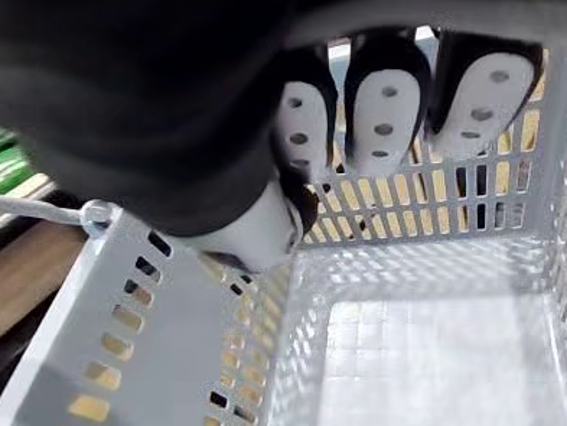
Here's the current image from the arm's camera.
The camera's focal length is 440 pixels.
Between the point at (124, 244) and the point at (544, 355), the lens is nearest to the point at (124, 244).
The point at (139, 189) is at a depth of 71 mm.
A string stretched from the point at (139, 189) to the point at (123, 143) would measure 11 mm.
Between the point at (123, 143) and the point at (362, 357), the one lying at greater depth is the point at (362, 357).
Relative to the camera, the point at (269, 240) sits at a depth of 100 mm.
